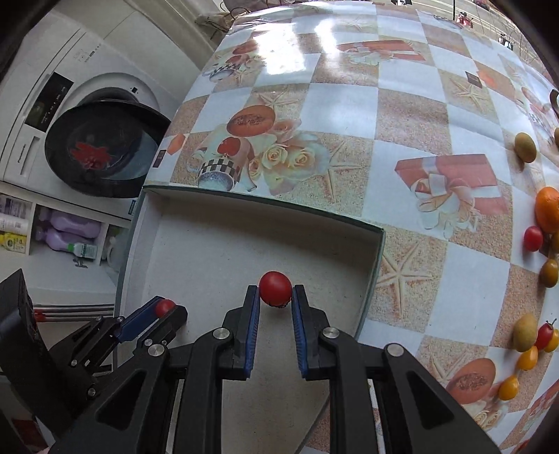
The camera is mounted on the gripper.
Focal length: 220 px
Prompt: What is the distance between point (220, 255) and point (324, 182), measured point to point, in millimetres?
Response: Somewhere around 97 mm.

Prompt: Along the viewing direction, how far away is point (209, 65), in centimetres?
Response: That's 24.5 cm.

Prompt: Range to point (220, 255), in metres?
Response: Around 0.166 m.

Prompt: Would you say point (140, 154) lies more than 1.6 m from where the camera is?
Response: no

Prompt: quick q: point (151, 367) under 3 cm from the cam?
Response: no

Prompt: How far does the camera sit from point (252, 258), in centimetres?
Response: Estimated at 15.6 cm.

